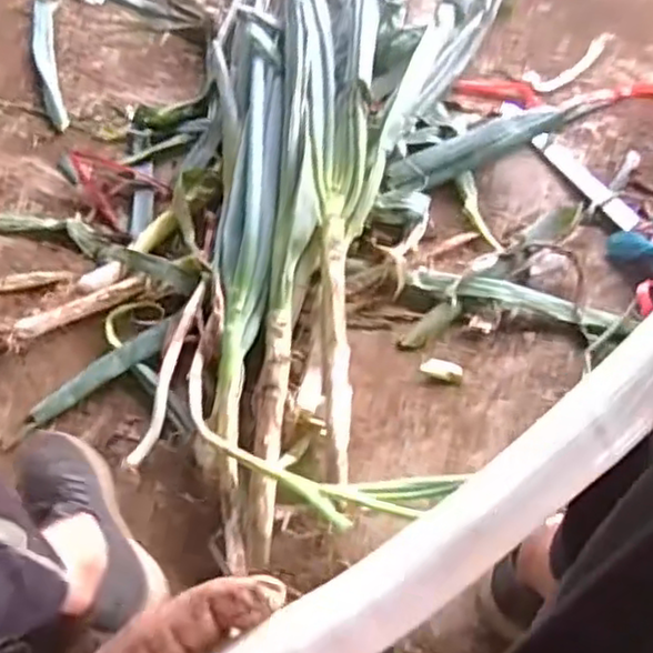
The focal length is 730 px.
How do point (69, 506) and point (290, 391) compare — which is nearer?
point (69, 506)

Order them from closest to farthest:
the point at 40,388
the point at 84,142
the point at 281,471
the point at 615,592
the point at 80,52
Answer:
the point at 615,592 → the point at 281,471 → the point at 40,388 → the point at 84,142 → the point at 80,52

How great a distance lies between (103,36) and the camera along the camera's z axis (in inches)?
48.11

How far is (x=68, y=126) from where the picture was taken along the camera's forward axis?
1.104 m

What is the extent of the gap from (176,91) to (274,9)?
0.203 metres

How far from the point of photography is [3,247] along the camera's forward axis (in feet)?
3.297

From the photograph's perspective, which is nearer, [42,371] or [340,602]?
[340,602]

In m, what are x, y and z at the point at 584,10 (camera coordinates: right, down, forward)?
(0.426, -0.521, 1.194)

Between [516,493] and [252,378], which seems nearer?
[516,493]

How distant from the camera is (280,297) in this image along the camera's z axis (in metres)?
0.859

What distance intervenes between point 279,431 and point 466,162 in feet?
1.536

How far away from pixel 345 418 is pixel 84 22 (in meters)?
0.890

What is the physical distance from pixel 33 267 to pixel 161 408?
0.319m

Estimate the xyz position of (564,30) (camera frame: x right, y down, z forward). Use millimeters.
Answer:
(386, -480, 1175)

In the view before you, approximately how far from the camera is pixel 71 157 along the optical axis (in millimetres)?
1076

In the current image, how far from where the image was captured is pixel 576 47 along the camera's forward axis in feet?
3.794

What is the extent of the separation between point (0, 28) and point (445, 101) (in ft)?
2.617

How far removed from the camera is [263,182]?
91.2 cm

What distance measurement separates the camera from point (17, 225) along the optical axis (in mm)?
1019

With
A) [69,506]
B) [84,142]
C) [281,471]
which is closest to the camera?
[69,506]

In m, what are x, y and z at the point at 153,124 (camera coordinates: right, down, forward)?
(-0.265, -0.309, 1.091)

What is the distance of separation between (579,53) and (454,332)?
555 millimetres

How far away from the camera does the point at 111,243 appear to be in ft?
3.242
